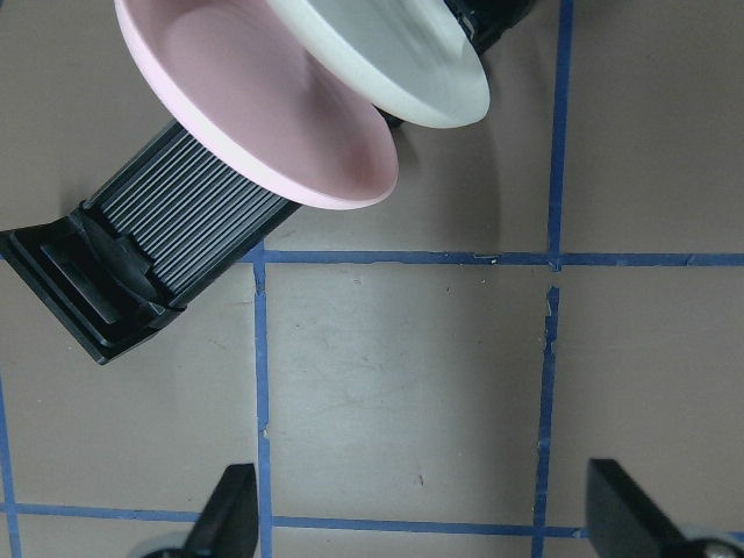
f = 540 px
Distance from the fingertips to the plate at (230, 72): twenty-six centimetres.
